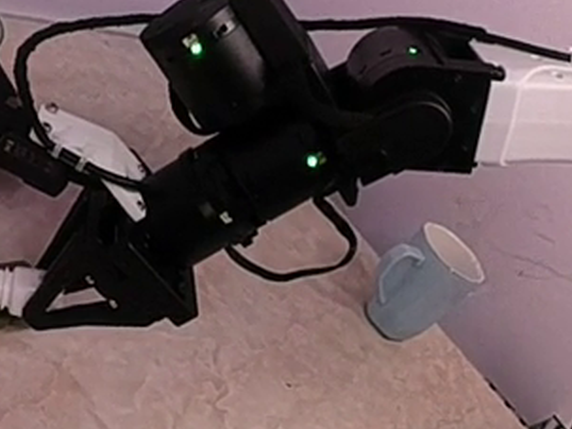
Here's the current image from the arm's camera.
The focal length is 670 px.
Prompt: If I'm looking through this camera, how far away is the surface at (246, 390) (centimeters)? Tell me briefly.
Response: Estimated at 50.3 centimetres.

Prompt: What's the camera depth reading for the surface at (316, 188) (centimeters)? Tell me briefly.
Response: Maybe 34.6 centimetres.

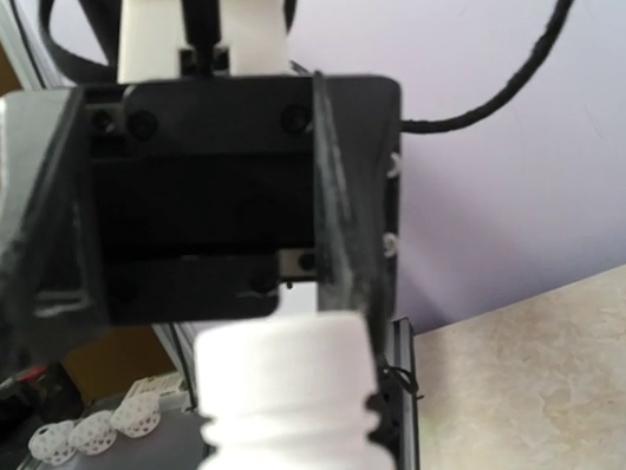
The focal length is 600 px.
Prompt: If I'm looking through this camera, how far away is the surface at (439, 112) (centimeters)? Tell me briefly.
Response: Estimated at 66.0 centimetres.

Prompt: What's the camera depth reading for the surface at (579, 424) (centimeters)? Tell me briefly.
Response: Maybe 47.6 centimetres.

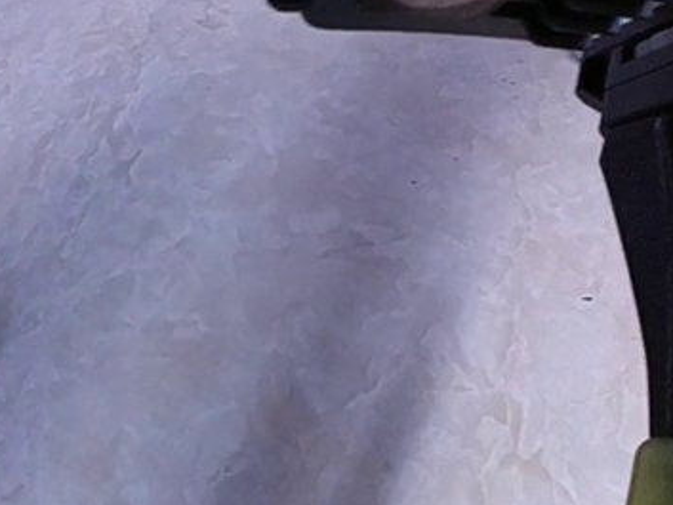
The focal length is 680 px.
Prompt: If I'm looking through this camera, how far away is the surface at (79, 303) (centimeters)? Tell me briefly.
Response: Estimated at 29.4 centimetres.

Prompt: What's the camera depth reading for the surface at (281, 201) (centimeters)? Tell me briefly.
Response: Maybe 33.0 centimetres.

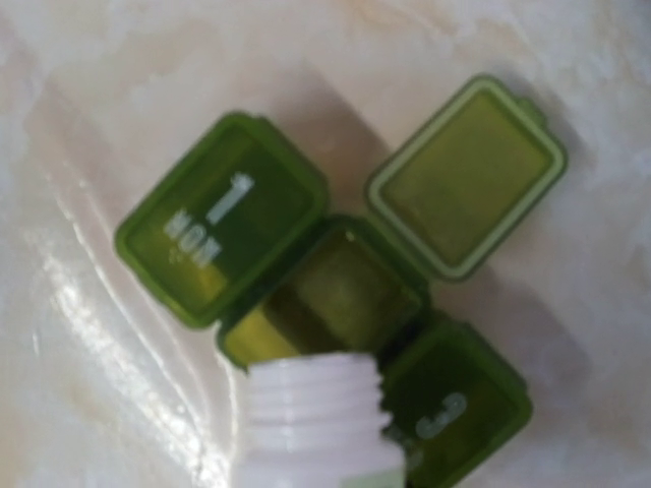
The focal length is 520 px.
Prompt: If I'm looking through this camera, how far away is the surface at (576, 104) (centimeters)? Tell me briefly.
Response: Estimated at 11.6 centimetres.

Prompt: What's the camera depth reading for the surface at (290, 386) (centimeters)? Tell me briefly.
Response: Maybe 8.1 centimetres.

